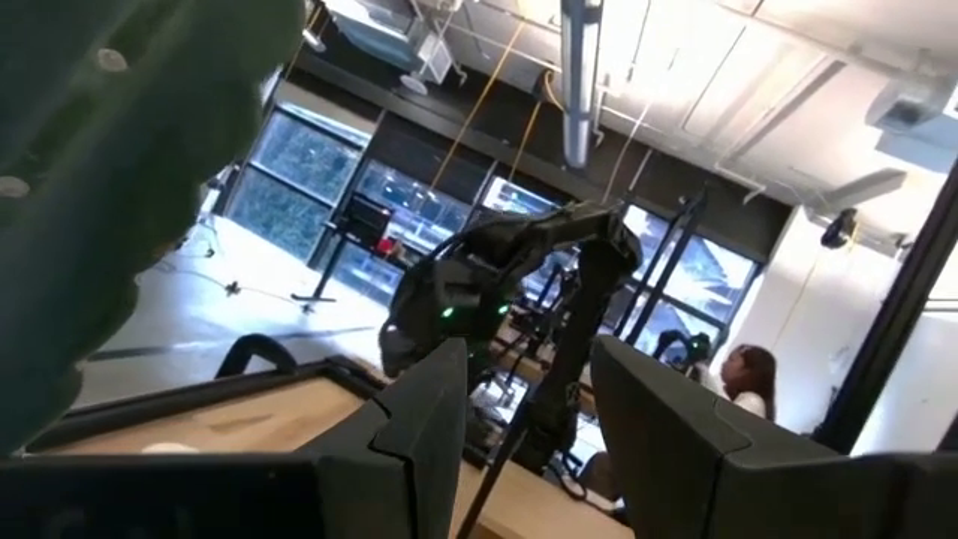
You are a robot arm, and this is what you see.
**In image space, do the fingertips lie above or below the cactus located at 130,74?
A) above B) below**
B

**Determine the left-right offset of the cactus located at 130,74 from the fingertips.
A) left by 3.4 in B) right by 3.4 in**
A

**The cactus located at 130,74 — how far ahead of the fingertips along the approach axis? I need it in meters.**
0.014 m

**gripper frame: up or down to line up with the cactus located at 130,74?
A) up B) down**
A

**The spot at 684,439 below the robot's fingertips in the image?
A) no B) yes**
B

